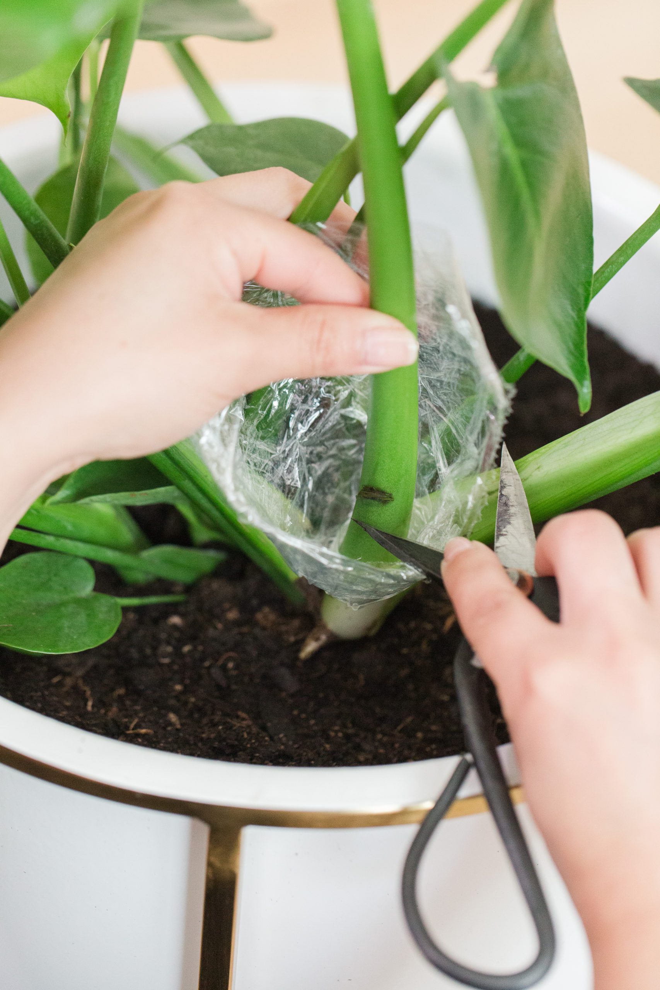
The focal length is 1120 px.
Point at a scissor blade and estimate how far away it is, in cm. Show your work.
Position in the image: (514, 520)
Edges: (505, 444), (519, 569)
Apparent size = sqrt((519 - 505)**2 + (569 - 444)**2) = 126 px
Physical size ~ 4.7 cm
Depth = focal length * physical size / apparent size = 1120 * 4.7 / 126 = 41.8 cm
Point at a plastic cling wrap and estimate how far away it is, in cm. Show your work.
Position in the image: (328, 435)
Edges: (265, 529), (482, 340)
Apparent size = sqrt((482 - 265)**2 + (529 - 340)**2) = 288 px
Physical size ~ 11.7 cm
Depth = focal length * physical size / apparent size = 1120 * 11.7 / 288 = 45.5 cm
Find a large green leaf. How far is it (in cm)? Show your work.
Position in the image: (267, 145)
Edges: (184, 142), (347, 140)
Apparent size = sqrt((347 - 184)**2 + (142 - 140)**2) = 163 px
Physical size ~ 6.8 cm
Depth = focal length * physical size / apparent size = 1120 * 6.8 / 163 = 46.7 cm
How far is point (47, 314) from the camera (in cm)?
34.7
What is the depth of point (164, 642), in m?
0.537
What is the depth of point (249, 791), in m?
0.385
